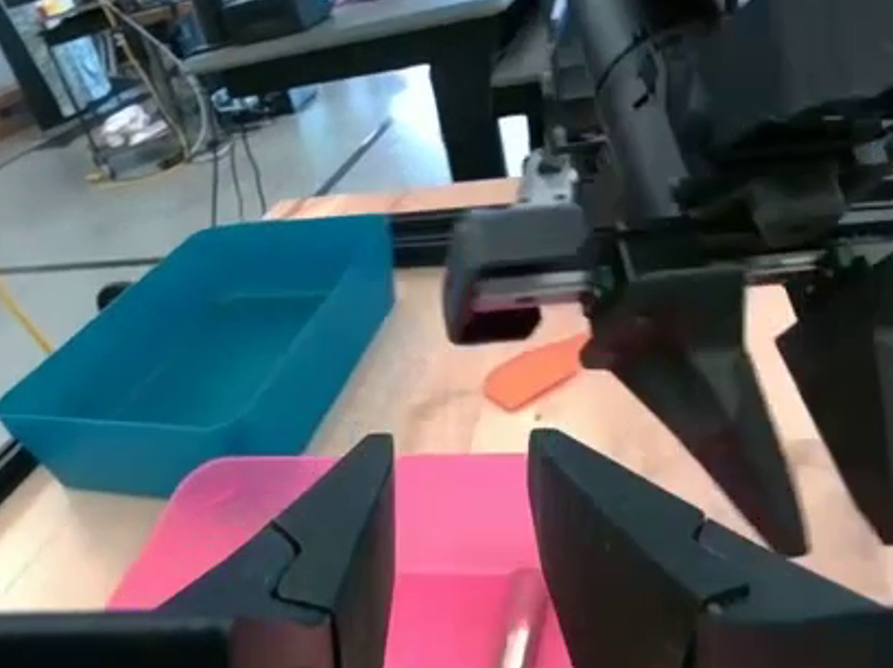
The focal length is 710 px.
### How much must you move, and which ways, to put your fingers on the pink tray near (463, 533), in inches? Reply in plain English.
0.9 inches to the right, 5.5 inches down and 6.8 inches forward, gripper frame.

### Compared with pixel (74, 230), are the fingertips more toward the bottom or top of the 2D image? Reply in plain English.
The fingertips are closer to the bottom edge than pixel (74, 230).

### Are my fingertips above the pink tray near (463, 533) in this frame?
Yes.

